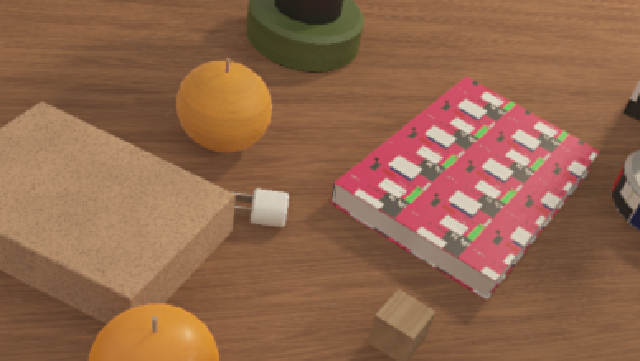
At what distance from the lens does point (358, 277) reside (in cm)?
53.2

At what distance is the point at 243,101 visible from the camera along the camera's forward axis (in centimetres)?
56.7

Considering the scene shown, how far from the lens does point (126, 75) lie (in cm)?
65.4

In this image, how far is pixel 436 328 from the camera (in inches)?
19.99

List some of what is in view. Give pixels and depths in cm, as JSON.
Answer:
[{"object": "charger", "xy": [264, 206], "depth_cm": 54.5}, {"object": "box", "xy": [76, 213], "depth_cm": 49.3}]

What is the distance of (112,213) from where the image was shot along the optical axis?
0.497 meters

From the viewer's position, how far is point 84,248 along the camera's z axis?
18.67 inches
